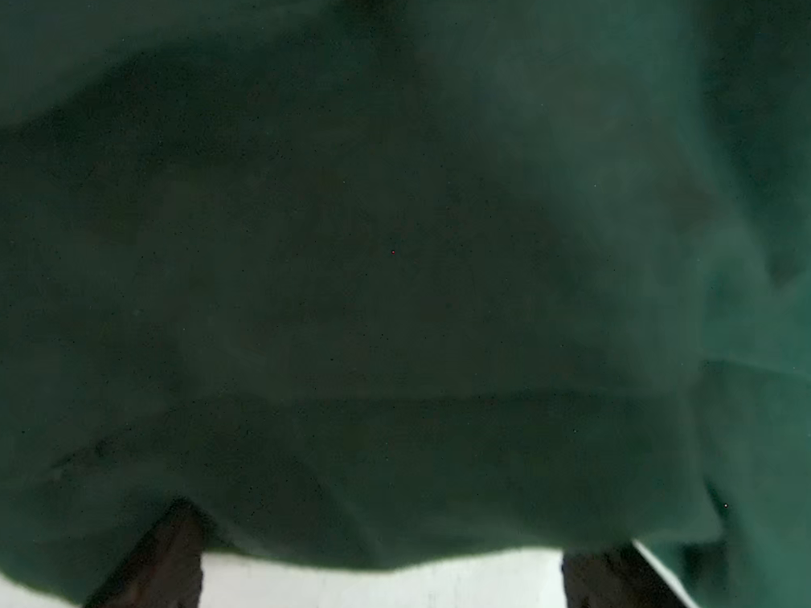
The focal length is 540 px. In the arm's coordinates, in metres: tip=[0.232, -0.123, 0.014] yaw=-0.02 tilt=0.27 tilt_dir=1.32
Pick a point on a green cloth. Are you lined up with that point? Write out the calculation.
Green cloth: at (709, 9)
Where the gripper would land: (366, 508)
Gap right in the image ≈ 0.042 m
Gap up in the image ≈ 0.081 m
Image right, in the arm's axes = (cos(yaw), sin(yaw)) = (cos(-0.02), sin(-0.02)) = (1.000, -0.020)
Image up, in the arm's axes = (-sin(yaw), cos(yaw)) = (0.020, 1.000)
Move = gap right × image right + gap up × image up = 0.042 × (1.000, -0.020) + 0.081 × (0.020, 1.000) = (0.044, 0.080) m
Target = tip + move = (0.232, -0.123) + (0.044, 0.080) = (0.276, -0.043) m
Distance to move = √(0.044² + 0.080²) = 0.091 m
Lined up (within 0.02 m)? 0.091 ≥ 0.02, so no
